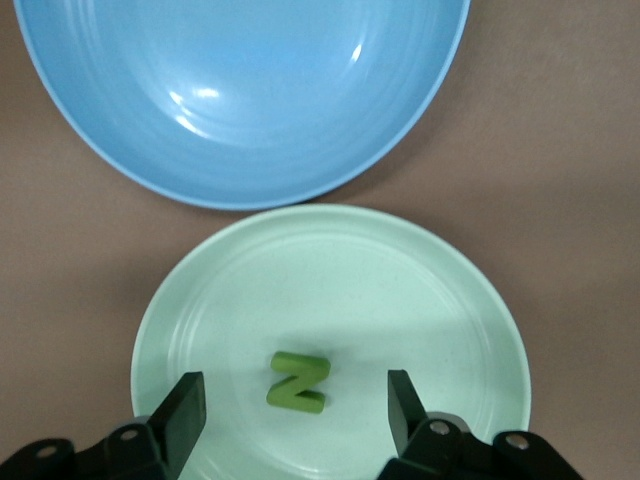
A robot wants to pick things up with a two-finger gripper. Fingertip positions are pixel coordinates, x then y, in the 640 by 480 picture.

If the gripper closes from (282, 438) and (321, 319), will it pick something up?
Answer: Yes

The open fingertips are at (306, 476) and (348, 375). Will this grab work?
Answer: No

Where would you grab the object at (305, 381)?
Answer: [[250, 370], [346, 390]]

